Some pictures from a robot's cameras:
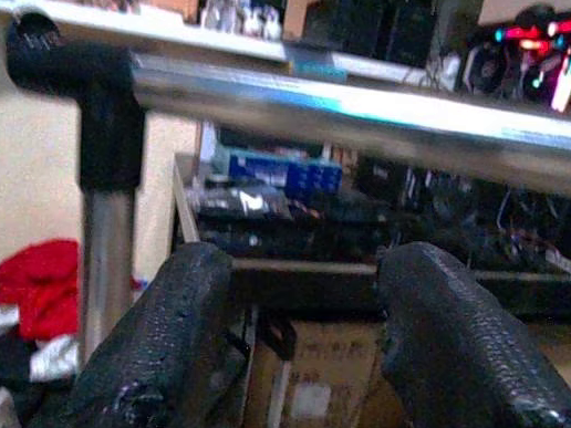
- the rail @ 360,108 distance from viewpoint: 15 cm
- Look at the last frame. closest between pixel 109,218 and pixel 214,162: Pixel 109,218
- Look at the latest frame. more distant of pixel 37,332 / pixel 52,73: Pixel 37,332
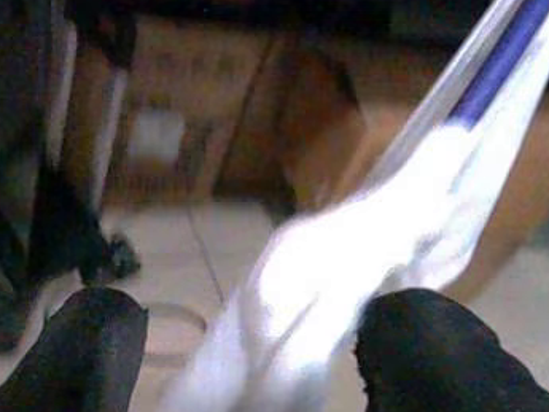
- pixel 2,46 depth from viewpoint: 60 cm
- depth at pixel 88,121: 100 cm
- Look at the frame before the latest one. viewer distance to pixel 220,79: 16 cm
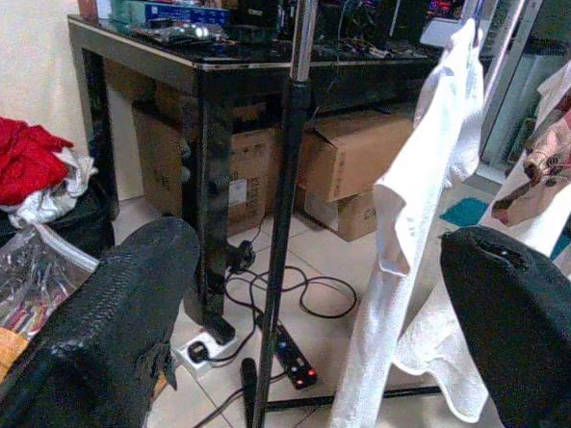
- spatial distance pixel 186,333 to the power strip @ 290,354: 29 cm
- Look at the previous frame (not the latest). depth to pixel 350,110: 96 cm
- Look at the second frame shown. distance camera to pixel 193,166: 122 cm
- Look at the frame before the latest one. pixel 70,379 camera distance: 7 cm
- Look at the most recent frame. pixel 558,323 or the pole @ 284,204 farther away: The pole @ 284,204
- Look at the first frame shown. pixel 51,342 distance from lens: 103 cm
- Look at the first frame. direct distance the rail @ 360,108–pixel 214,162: 102 cm
